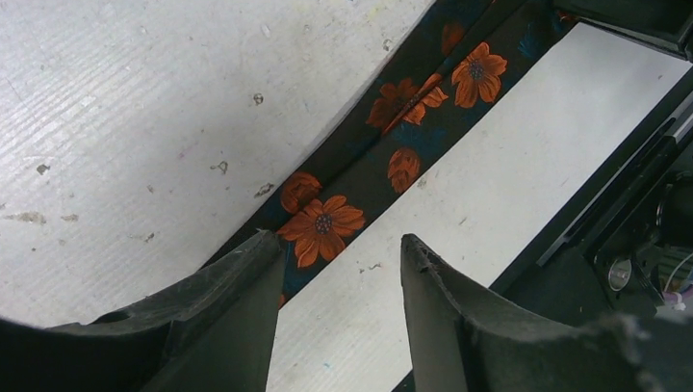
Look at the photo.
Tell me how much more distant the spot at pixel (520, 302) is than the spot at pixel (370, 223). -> 7.6 cm
